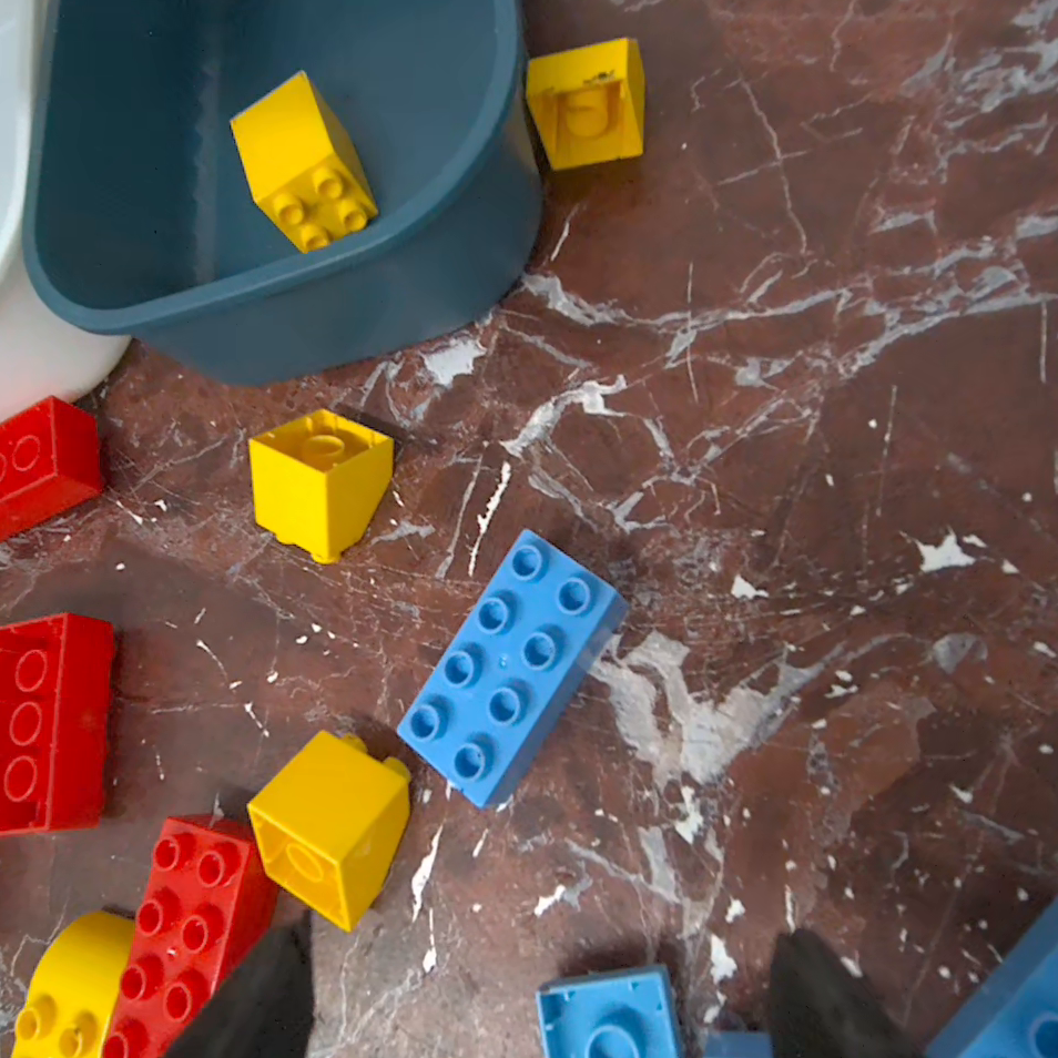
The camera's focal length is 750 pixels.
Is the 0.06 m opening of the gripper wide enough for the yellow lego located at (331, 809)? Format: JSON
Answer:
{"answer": true}
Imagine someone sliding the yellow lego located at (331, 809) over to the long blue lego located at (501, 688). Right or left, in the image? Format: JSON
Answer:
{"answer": "right"}
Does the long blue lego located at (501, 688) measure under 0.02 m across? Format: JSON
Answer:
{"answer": false}
